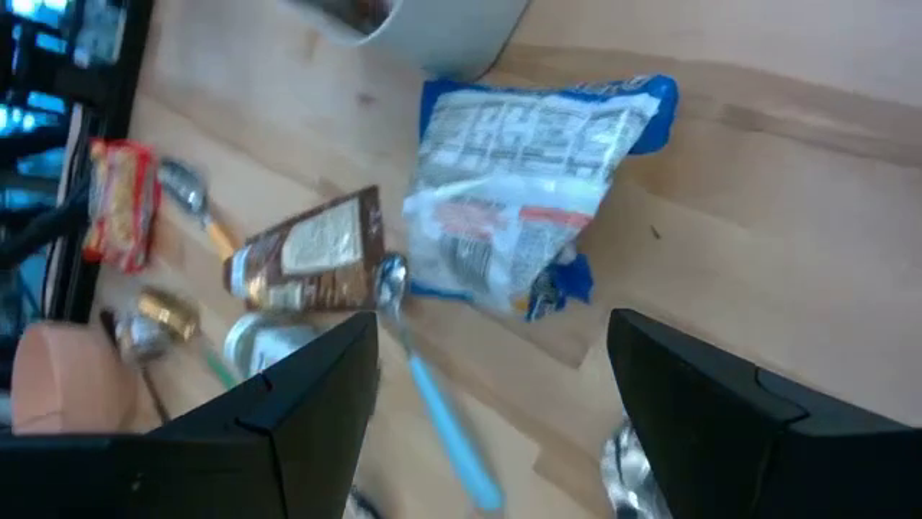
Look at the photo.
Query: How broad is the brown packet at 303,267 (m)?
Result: 0.069
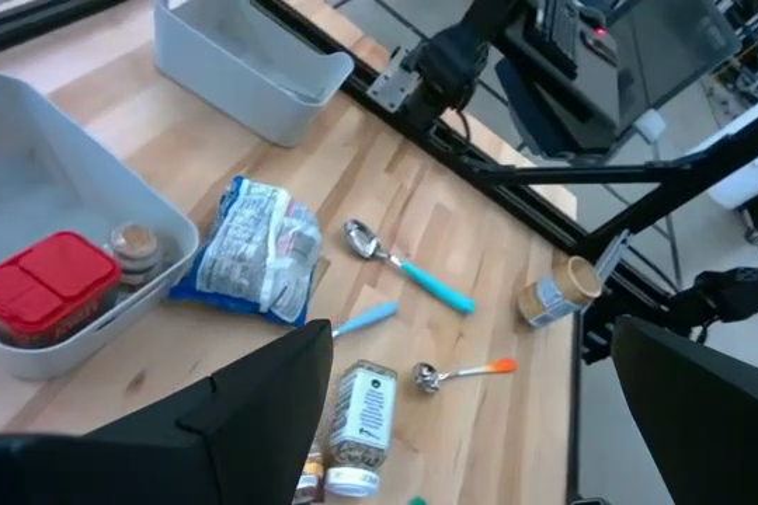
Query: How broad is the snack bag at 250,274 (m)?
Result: 0.097
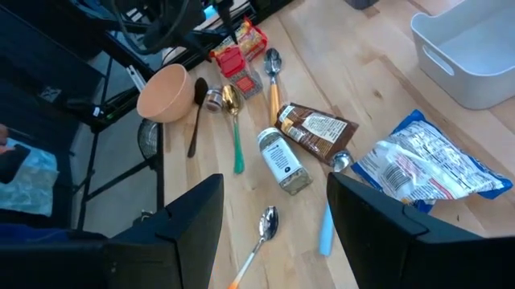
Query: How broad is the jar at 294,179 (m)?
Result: 0.042
